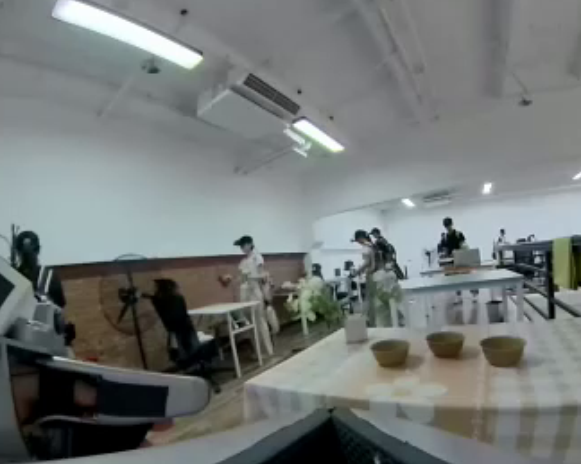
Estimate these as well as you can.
Input: Depth to the spot at 205,294, please. Tell me briefly.
Output: The depth is 2.91 m.
Input: Depth to the spot at 499,206, please. Tell me briefly.
Output: The depth is 3.82 m.
Input: Depth to the spot at 253,156, please. Tell me briefly.
Output: The depth is 3.57 m.
Input: Depth to the spot at 126,205, please. Tell me briefly.
Output: The depth is 2.45 m.
Input: Depth to the spot at 257,326, please. Tell me briefly.
Output: The depth is 2.57 m.
